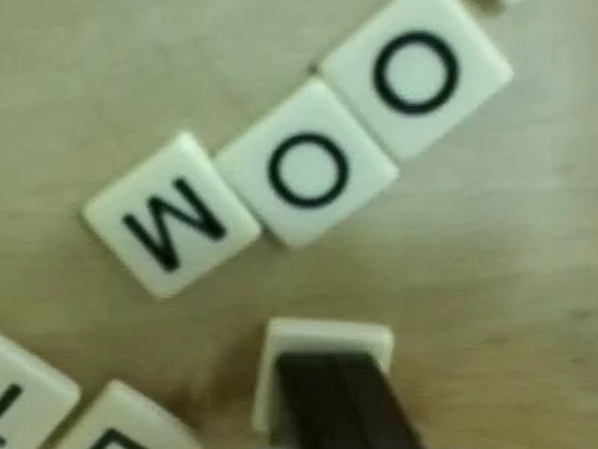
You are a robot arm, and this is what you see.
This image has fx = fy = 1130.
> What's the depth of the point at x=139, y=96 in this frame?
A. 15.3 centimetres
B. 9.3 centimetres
A
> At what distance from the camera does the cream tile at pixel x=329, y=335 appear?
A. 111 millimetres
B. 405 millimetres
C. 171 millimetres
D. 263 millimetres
C
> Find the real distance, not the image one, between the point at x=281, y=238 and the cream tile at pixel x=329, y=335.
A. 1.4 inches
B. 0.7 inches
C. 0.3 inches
B
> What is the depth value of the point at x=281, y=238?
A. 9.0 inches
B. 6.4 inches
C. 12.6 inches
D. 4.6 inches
B
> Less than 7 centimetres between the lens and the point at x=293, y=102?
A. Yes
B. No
B
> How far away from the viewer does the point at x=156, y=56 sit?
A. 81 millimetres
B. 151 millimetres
B
